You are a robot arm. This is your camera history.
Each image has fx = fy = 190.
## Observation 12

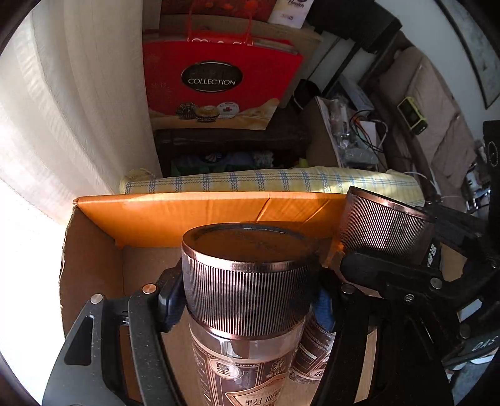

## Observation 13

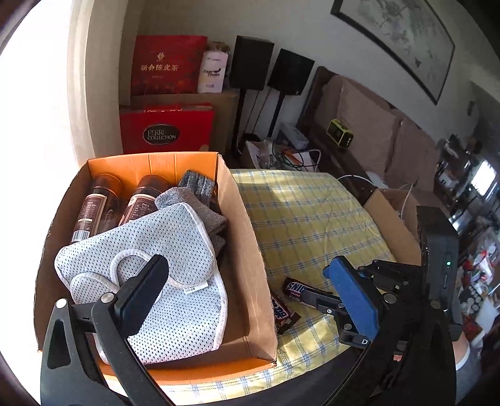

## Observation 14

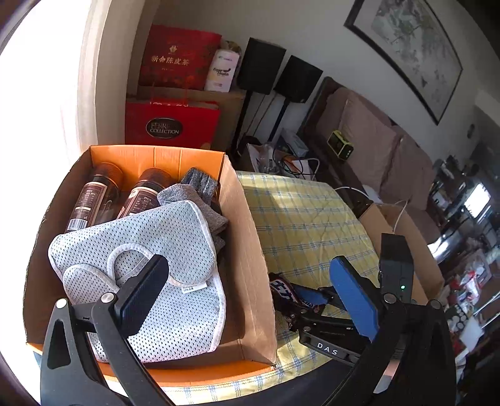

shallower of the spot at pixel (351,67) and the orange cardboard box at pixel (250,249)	orange cardboard box at pixel (250,249)
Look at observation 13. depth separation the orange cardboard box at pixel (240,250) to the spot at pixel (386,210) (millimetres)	179
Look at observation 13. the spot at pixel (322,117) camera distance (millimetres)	981
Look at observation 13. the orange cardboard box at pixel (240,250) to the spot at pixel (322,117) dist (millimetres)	1024
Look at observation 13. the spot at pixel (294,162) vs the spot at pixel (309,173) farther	spot at pixel (294,162)
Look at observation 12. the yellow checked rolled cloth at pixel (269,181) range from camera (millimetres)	211
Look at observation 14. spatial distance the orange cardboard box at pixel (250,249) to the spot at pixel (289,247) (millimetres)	142
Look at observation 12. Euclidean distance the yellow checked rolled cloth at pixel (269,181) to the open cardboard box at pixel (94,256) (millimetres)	183
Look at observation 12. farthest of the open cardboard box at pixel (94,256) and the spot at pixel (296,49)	spot at pixel (296,49)
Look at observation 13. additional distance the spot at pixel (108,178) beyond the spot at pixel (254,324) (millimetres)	71
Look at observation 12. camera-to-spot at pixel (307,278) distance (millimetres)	72
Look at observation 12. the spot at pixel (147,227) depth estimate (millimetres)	116
